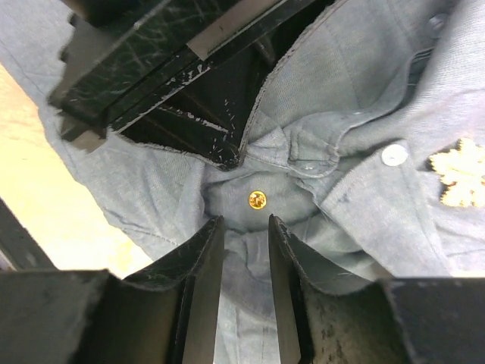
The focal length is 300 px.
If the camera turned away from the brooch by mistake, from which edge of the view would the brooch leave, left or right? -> right
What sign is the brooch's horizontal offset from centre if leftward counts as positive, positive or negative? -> negative
